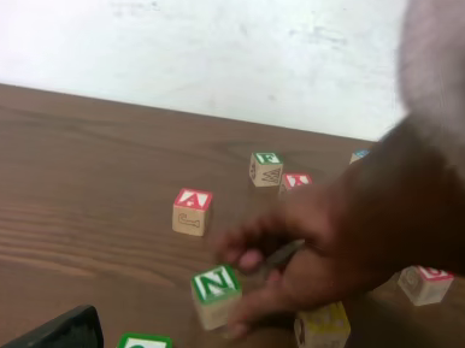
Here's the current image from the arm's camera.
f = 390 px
Q1. To grab the pale block near [322, 325], should the gripper move toward the left or right side of the image? Format: JSON
A1. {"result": "right"}

Q2. A graduated filter darkens the photo progressively toward its bottom edge. Which of the pale block near [322, 325] or the cube near [193, 200] gets darkened more? Format: JSON
A2. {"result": "the pale block"}

Q3. Viewing this photo on a small screen that starts at the top and scrolls down, which of the pale block near [322, 325] or the cube near [193, 200] comes into view last? Format: JSON
A3. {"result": "the pale block"}

Q4. Seen from the camera, does reaching the cube near [193, 200] from its right put the hand between the pale block near [322, 325] and the cube near [193, 200]? Format: JSON
A4. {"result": "yes"}

